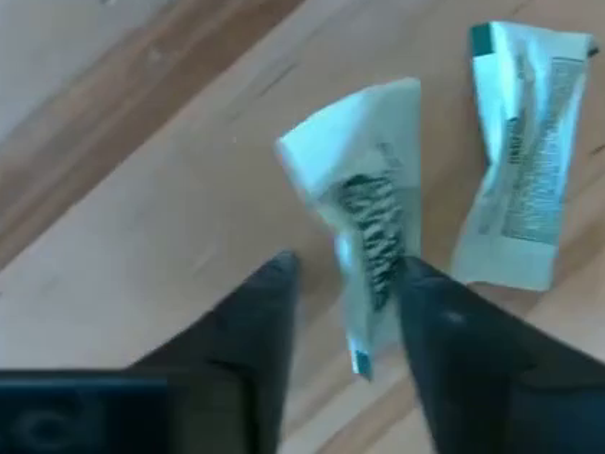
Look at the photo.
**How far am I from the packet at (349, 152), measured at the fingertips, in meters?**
The Euclidean distance from the gripper fingertips to the packet at (349, 152) is 0.032 meters.

